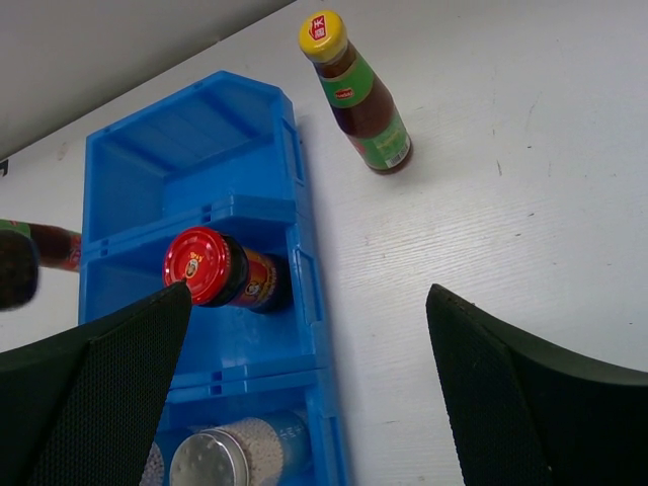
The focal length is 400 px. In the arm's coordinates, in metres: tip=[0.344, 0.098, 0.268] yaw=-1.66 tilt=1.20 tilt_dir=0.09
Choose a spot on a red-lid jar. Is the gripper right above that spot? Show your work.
Red-lid jar: at (224, 272)
Spot straight below the gripper: (429, 334)
Error right in the picture ≈ -0.135 m
Error up in the picture ≈ 0.042 m
Picture right, in the arm's axes = (cos(yaw), sin(yaw)) = (cos(-1.66), sin(-1.66)) = (-0.089, -0.996)
Picture up, in the arm's axes = (-sin(yaw), cos(yaw)) = (0.996, -0.089)
Move = error right · picture right + error up · picture up = -0.135 · (-0.089, -0.996) + 0.042 · (0.996, -0.089) = (0.054, 0.131) m
Goal = tip + move = (0.344, 0.098) + (0.054, 0.131) = (0.398, 0.229) m
Length of the move = √(0.054² + 0.131²) = 0.142 m
Lined up (within 0.02 m)? 0.142 ≥ 0.02, so no
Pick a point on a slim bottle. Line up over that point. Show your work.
Slim bottle: at (360, 101)
Spot straight below the gripper: (429, 334)
Error right in the picture ≈ -0.019 m
Error up in the picture ≈ 0.172 m
Picture right, in the arm's axes = (cos(yaw), sin(yaw)) = (cos(-1.66), sin(-1.66)) = (-0.089, -0.996)
Picture up, in the arm's axes = (-sin(yaw), cos(yaw)) = (0.996, -0.089)
Move = error right · picture right + error up · picture up = -0.019 · (-0.089, -0.996) + 0.172 · (0.996, -0.089) = (0.173, 0.004) m
Goal = tip + move = (0.344, 0.098) + (0.173, 0.004) = (0.517, 0.102) m
Length of the move = √(0.173² + 0.004²) = 0.173 m
Lined up before moving (within 0.02 m)? 0.173 ≥ 0.02, so no
